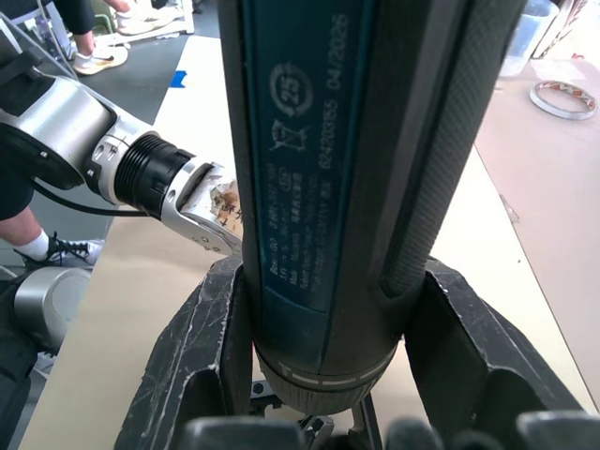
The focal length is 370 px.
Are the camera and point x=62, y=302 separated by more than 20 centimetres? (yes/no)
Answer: yes
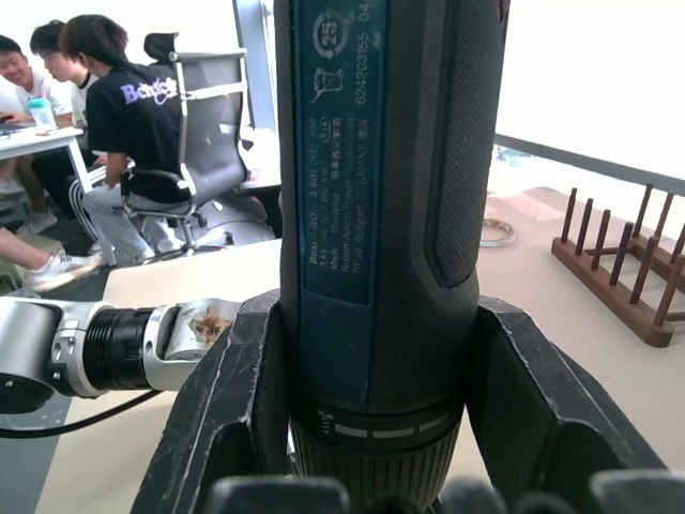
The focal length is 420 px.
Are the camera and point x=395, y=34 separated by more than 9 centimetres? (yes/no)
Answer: no
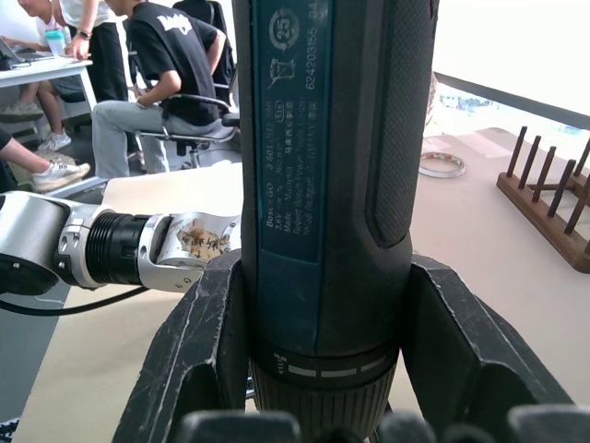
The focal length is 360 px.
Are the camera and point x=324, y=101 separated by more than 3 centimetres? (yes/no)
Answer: yes
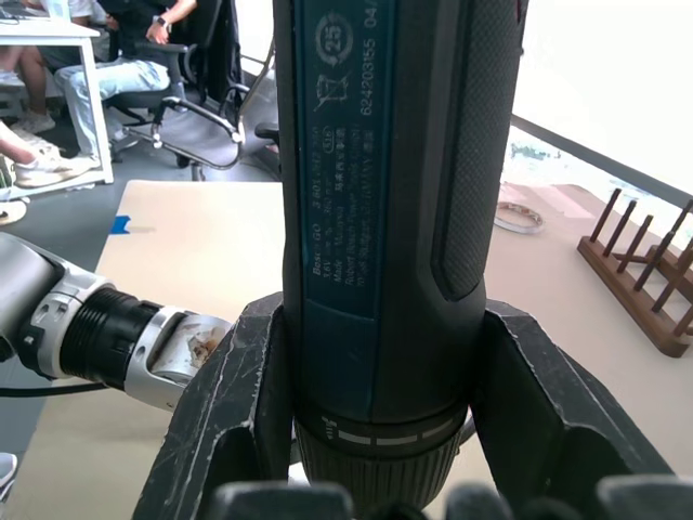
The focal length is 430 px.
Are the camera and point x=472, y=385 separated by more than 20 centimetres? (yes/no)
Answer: no
